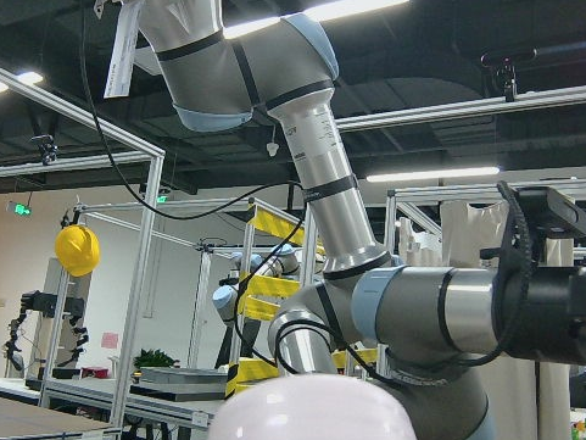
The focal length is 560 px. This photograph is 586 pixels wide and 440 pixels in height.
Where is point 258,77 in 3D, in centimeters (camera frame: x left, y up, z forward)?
(5.1, 21.4, 84.4)

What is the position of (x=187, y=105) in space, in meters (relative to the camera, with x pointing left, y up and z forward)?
(0.163, 0.177, 0.862)

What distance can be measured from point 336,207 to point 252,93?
0.737 ft

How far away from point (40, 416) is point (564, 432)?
156.3cm

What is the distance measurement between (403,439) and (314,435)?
0.040 m

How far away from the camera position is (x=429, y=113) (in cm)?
148.2

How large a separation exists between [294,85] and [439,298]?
417 millimetres

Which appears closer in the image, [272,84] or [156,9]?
[156,9]

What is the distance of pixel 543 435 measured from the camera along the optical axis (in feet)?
5.396

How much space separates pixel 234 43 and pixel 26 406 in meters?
1.593

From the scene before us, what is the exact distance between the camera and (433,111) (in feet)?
4.840

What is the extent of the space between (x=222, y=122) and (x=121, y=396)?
1206 millimetres

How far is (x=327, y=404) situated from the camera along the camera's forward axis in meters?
0.194

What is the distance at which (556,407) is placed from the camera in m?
1.633

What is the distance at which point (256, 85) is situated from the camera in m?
0.855

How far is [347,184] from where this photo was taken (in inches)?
32.29

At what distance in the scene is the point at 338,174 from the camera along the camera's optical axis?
32.25 inches

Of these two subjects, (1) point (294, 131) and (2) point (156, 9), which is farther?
(1) point (294, 131)

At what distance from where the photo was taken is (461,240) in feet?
6.548

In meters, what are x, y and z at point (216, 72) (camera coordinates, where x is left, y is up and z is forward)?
(0.114, 0.218, 0.829)
